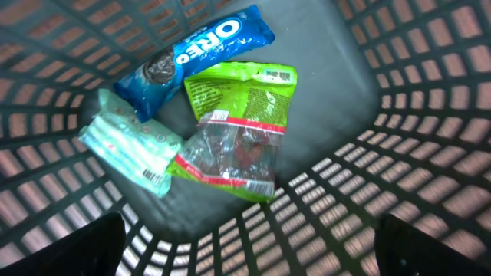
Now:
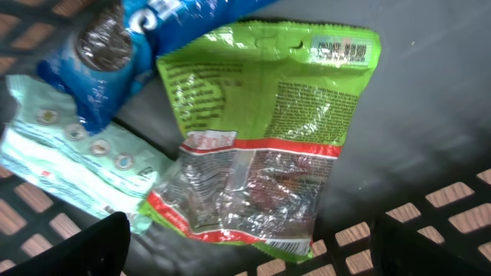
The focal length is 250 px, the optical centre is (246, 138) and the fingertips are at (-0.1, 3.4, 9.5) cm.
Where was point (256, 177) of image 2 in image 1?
[239, 143]
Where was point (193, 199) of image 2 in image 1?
[204, 155]
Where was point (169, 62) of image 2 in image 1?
[191, 80]
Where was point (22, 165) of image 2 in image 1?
[97, 141]
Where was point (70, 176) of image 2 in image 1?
[126, 148]
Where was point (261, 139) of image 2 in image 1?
[241, 119]
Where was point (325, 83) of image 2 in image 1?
[271, 89]
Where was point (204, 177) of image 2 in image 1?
[211, 139]
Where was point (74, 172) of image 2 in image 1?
[129, 145]
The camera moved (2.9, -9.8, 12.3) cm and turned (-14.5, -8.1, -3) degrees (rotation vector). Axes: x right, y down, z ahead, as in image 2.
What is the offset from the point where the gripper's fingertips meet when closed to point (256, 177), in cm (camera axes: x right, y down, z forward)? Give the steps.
Match in image 1: (239, 143)
Lens distortion: small
Corrected for the turn = (239, 143) rotated by (14.5, 8.1, 3) degrees = (276, 79)
Shift in y = 79 - 177 = -98 px
Pixels from centre = 79 - 138 = -59 px
Depth = (focal length * move down - pixels from centre * move ahead) / shift = (250 * (-9.8) - (-59) * 12.3) / (-98) = (-2450 - (-725.7)) / (-98) = -1724.3 / (-98) = 17.6 cm
Right of the camera = (x - centre x) * depth / focal length = (256 - 246) * 17.6 / 250 = 0.7 cm
Down from the camera = (y - centre y) * depth / focal length = (177 - 138) * 17.6 / 250 = 2.7 cm
Offset = (right, down, depth) - fingertips = (0.7, 2.7, 17.6) - (-0.1, 3.4, 9.5) = (0.8, -0.7, 8.1) cm
Would closing now pinch that exact spot? no
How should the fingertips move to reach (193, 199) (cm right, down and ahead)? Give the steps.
Match in image 1: (204, 155)
Lens distortion: small
Corrected for the turn = (204, 155) rotated by (14.5, 8.1, 3) degrees = (240, 90)
Shift in y = 90 - 199 = -109 px
Pixels from centre = 90 - 138 = -48 px
Depth = (focal length * move down - pixels from centre * move ahead) / shift = (250 * (-9.8) - (-48) * 12.3) / (-109) = (-2450 - (-590.4)) / (-109) = -1859.6 / (-109) = 17.1 cm
Right of the camera = (x - centre x) * depth / focal length = (193 - 246) * 17.1 / 250 = -3.6 cm
Down from the camera = (y - centre y) * depth / focal length = (199 - 138) * 17.1 / 250 = 4.2 cm
Offset = (right, down, depth) - fingertips = (-3.6, 4.2, 17.1) - (-0.1, 3.4, 9.5) = (-3.5, 0.8, 7.6) cm
Would closing now pinch that exact spot? no
